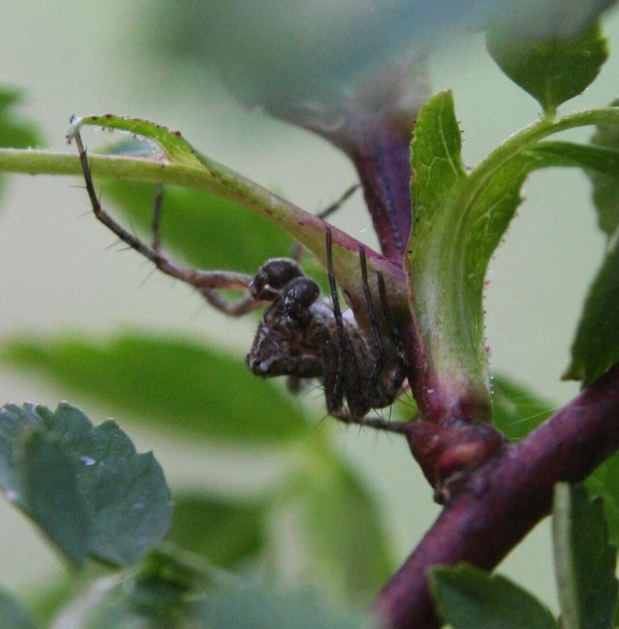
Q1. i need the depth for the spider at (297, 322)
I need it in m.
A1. 0.038 meters.

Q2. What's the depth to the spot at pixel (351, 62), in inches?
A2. 0.8 inches.

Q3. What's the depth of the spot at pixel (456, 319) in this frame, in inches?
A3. 1.3 inches.

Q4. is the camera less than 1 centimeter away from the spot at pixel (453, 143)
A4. No.

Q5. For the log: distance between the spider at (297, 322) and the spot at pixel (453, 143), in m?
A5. 0.009 meters.

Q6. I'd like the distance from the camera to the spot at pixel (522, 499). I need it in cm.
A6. 2.8 centimeters.

